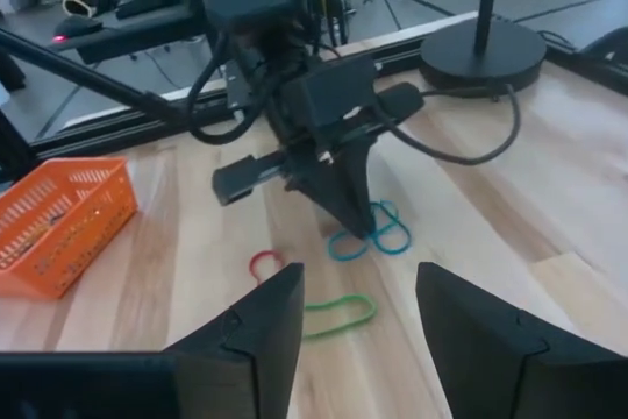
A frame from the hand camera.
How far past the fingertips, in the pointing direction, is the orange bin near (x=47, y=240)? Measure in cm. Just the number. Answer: 18.1
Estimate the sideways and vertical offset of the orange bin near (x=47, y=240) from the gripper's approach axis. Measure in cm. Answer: 23.8 to the left, 7.3 down
